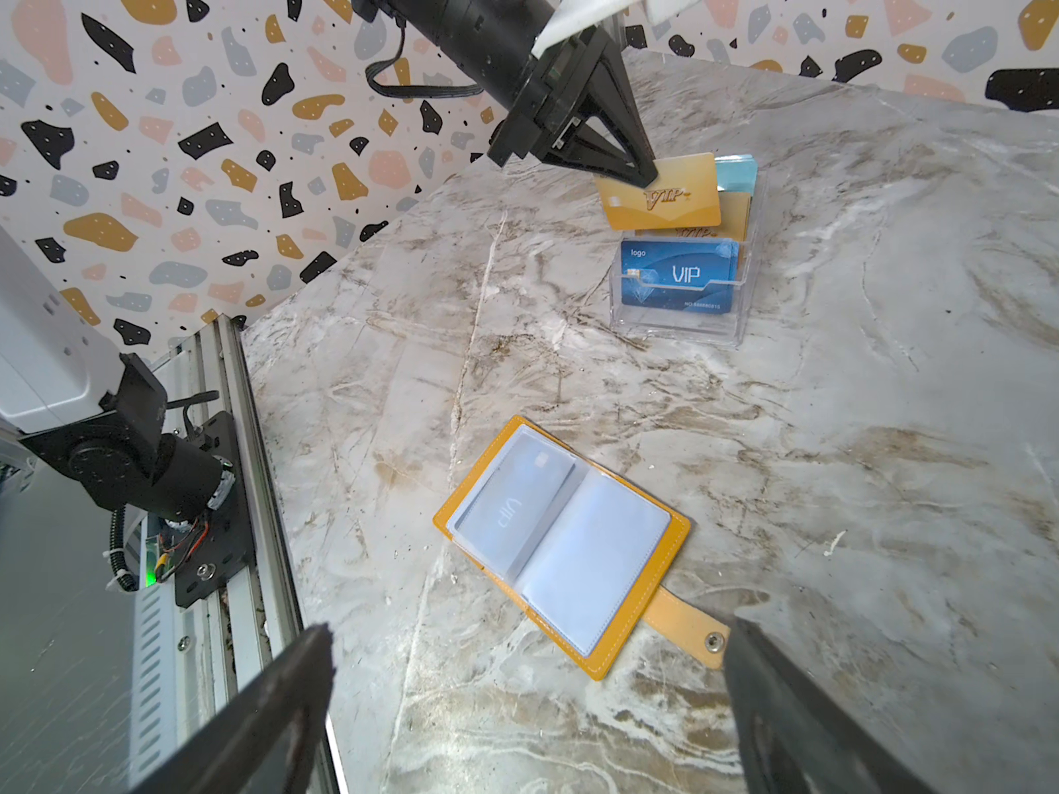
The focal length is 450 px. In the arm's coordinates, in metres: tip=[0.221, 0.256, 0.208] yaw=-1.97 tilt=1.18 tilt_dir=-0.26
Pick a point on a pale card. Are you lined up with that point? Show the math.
Pale card: at (515, 511)
Spot straight below the gripper: (637, 727)
Error right in the picture ≈ -0.065 m
Error up in the picture ≈ 0.118 m
Picture right, in the arm's axes = (cos(yaw), sin(yaw)) = (cos(-1.97), sin(-1.97)) = (-0.389, -0.921)
Picture up, in the arm's axes = (-sin(yaw), cos(yaw)) = (0.921, -0.389)
Move = error right * picture right + error up * picture up = -0.065 * (-0.389, -0.921) + 0.118 * (0.921, -0.389) = (0.134, 0.014) m
Goal = tip + move = (0.221, 0.256) + (0.134, 0.014) = (0.355, 0.270) m
Length of the move = sqrt(0.134^2 + 0.014^2) = 0.135 m
Lined up (within 0.02 m)? 0.135 >= 0.02, so no
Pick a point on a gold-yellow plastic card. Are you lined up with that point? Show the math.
Gold-yellow plastic card: at (666, 199)
Spot straight below the gripper: (637, 727)
Error right in the picture ≈ 0.079 m
Error up in the picture ≈ 0.286 m
Picture right, in the arm's axes = (cos(yaw), sin(yaw)) = (cos(-1.97), sin(-1.97)) = (-0.389, -0.921)
Picture up, in the arm's axes = (-sin(yaw), cos(yaw)) = (0.921, -0.389)
Move = error right * picture right + error up * picture up = 0.079 * (-0.389, -0.921) + 0.286 * (0.921, -0.389) = (0.233, -0.184) m
Goal = tip + move = (0.221, 0.256) + (0.233, -0.184) = (0.454, 0.072) m
Length of the move = sqrt(0.233^2 + (-0.184)^2) = 0.297 m
Lined up (within 0.02 m)? 0.297 >= 0.02, so no
